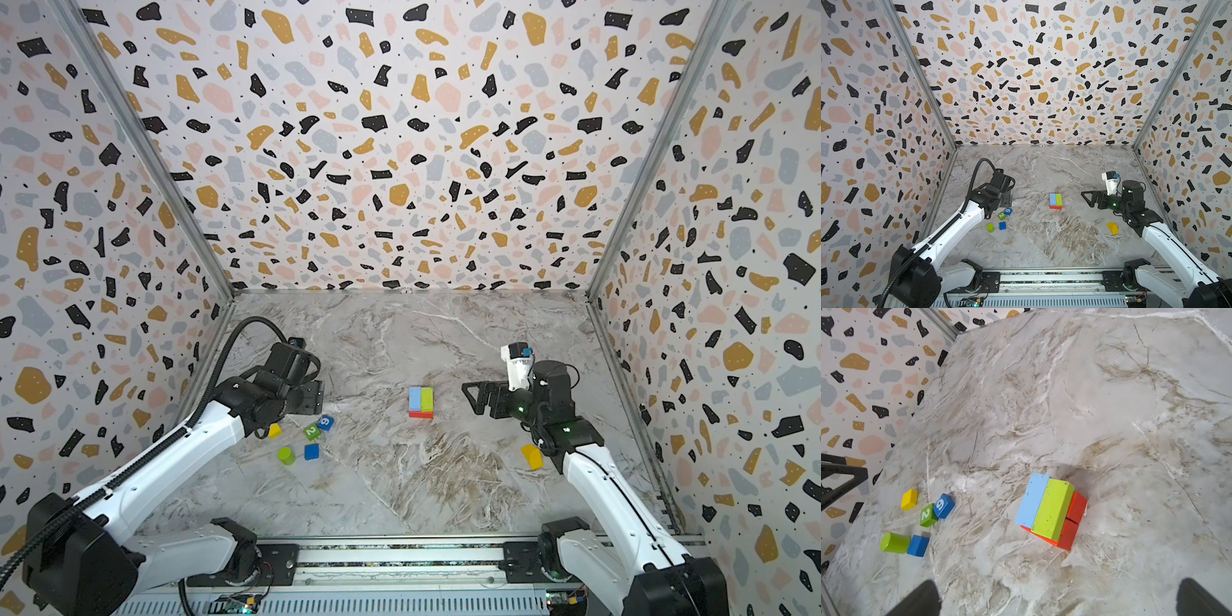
> If the gripper moves 340 mm in the direction it points, is it still short of the tower @ (1050, 510), or not?
A: No
B: Yes
A
> how far left or right do the fingers have to go to be in line with the tower @ (1050, 510)
left by 8 mm
